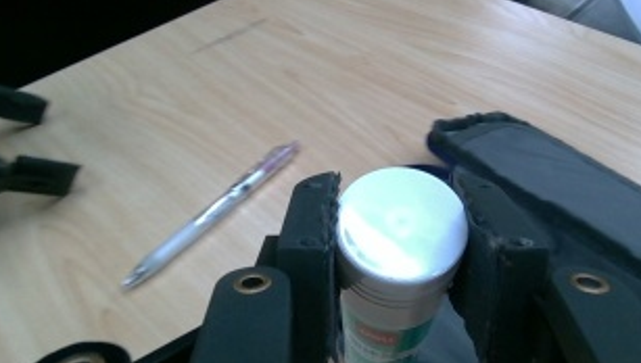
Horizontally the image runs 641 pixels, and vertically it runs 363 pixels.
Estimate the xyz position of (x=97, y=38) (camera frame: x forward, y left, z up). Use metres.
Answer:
(0.706, 0.333, 0.215)

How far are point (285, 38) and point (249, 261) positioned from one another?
0.255 meters

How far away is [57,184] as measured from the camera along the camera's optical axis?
316 millimetres

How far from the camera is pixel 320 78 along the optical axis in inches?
15.69

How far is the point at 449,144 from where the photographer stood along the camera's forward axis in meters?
0.266

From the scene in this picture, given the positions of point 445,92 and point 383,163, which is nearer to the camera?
point 383,163

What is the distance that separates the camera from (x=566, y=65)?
1.258ft

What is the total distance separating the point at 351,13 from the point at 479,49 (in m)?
0.139

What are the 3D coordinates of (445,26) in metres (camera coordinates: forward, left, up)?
(0.443, -0.125, 0.155)

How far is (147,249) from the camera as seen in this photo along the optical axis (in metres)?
0.292

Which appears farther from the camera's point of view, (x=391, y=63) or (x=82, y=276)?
(x=391, y=63)

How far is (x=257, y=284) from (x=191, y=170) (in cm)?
27.9

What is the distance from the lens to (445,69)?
0.394m

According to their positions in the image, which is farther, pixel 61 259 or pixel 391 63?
pixel 391 63

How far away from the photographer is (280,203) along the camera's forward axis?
1.007 ft

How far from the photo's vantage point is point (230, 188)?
308mm

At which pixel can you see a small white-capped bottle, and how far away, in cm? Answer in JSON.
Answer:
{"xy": [401, 232], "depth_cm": 8.8}

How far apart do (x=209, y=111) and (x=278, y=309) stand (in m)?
0.336
